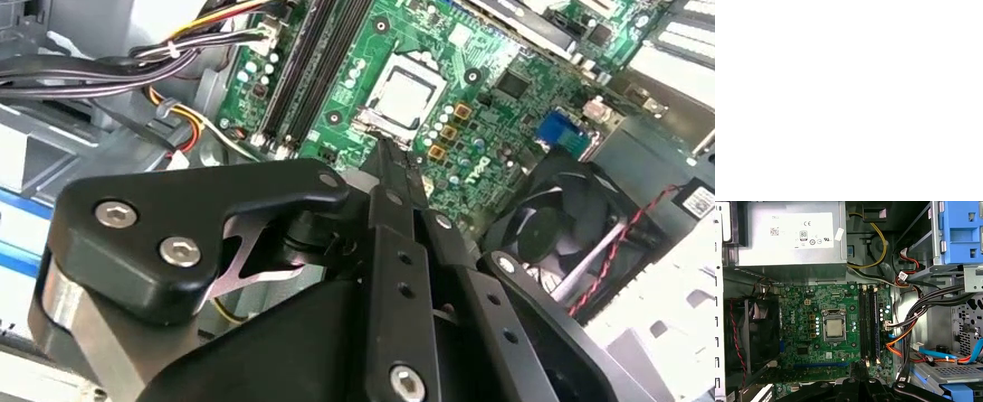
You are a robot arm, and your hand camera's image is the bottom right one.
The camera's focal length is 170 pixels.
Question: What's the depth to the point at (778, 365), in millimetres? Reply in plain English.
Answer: The point at (778, 365) is at a depth of 324 millimetres.

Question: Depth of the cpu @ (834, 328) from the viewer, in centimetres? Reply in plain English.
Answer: In camera coordinates, the cpu @ (834, 328) has a depth of 32.9 centimetres.

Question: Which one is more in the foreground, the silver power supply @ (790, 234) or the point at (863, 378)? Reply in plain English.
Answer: Of the silver power supply @ (790, 234) and the point at (863, 378), the lower depth value goes to the point at (863, 378).

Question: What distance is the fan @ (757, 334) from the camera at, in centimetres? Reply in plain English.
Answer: In this image, the depth of the fan @ (757, 334) is roughly 21.9 centimetres.

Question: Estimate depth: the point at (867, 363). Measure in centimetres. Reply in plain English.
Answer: The point at (867, 363) appears at a camera distance of 32.1 centimetres.

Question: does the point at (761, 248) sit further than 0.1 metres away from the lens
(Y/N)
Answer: Y

